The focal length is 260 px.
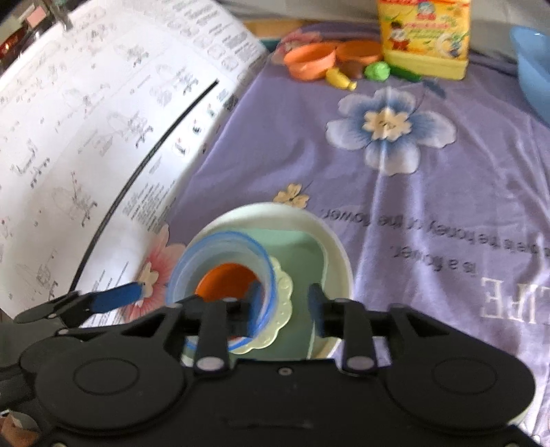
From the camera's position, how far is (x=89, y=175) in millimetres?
304

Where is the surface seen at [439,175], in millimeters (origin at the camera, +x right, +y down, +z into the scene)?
(169, -56, 239)

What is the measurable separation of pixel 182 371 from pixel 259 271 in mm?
117

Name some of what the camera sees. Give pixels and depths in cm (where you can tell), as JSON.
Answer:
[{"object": "cream plate", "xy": [330, 234], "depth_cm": 22.3}, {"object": "pale green square plate", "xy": [292, 248], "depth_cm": 23.9}, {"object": "clear blue-rimmed bowl", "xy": [220, 254]}, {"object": "large printed paper sheet", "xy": [86, 120], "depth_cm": 29.9}, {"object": "orange bowl", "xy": [223, 279], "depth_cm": 17.6}, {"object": "small scalloped plate", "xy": [284, 306], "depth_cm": 21.1}]

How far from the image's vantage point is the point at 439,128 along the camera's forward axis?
0.27 meters

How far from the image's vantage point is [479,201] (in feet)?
0.69

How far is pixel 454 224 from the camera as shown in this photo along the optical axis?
0.686 ft

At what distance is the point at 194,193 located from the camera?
1.109ft

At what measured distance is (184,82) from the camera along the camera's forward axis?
39.6 centimetres

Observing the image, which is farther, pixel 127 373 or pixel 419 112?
pixel 419 112

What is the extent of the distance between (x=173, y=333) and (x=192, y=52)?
21.10 inches

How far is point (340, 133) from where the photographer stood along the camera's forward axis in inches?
12.05

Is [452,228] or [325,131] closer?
[452,228]

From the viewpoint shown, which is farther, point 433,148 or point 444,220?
point 433,148

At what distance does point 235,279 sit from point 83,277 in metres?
0.29

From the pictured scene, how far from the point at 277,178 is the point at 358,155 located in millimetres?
99

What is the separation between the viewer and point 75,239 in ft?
0.94

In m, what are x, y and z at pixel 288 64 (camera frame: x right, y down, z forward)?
(0.008, -0.278, 0.374)
